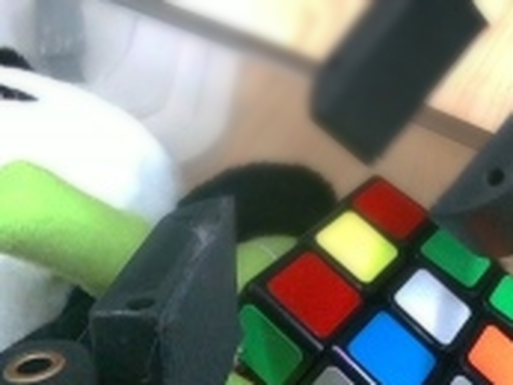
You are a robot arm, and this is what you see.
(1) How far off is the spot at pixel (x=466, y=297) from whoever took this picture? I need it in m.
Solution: 0.137m.
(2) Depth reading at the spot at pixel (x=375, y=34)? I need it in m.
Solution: 0.113m.
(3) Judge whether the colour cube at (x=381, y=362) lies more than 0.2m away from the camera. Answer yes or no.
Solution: No.
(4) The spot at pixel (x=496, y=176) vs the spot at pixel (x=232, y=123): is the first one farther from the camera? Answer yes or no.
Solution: No.
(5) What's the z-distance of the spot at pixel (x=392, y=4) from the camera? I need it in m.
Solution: 0.114m.
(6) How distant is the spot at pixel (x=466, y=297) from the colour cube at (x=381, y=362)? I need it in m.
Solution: 0.026m.
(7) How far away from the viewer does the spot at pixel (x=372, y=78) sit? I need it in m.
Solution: 0.118m.
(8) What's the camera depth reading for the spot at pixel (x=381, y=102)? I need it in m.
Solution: 0.130m.
